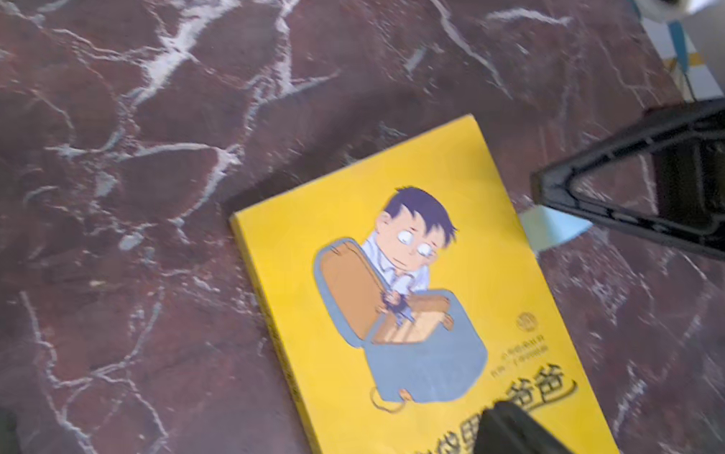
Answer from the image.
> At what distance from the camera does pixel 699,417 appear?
48.2 cm, roughly.
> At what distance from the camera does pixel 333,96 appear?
33.6 cm, roughly.
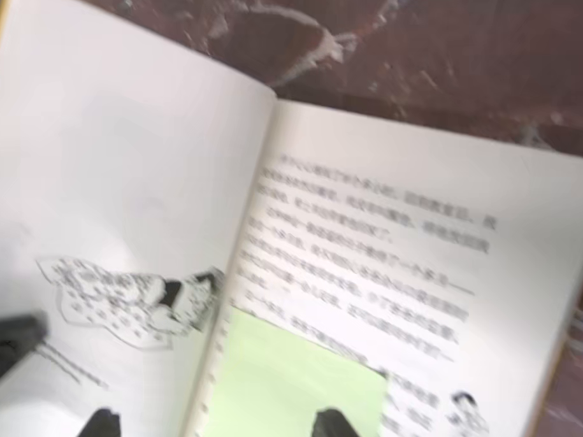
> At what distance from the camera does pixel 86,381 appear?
18.1 cm, roughly.
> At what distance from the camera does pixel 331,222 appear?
18.8 cm, roughly.
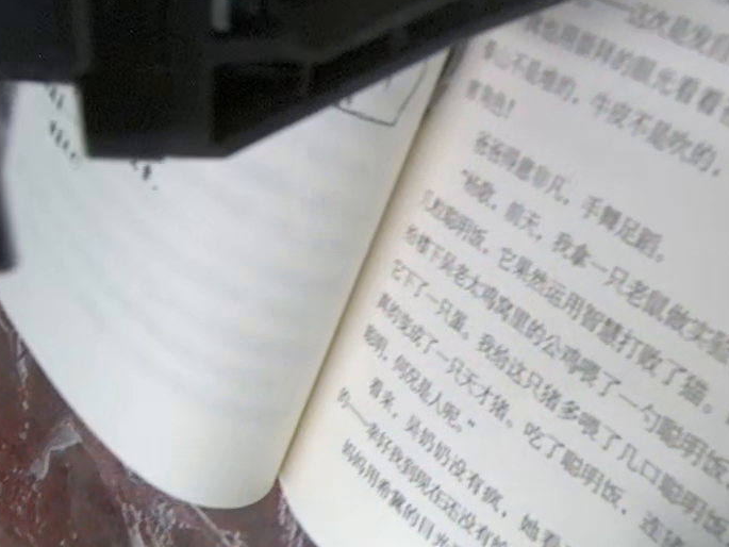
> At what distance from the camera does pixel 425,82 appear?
14.5 cm, roughly.
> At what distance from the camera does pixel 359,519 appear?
16.9 cm, roughly.
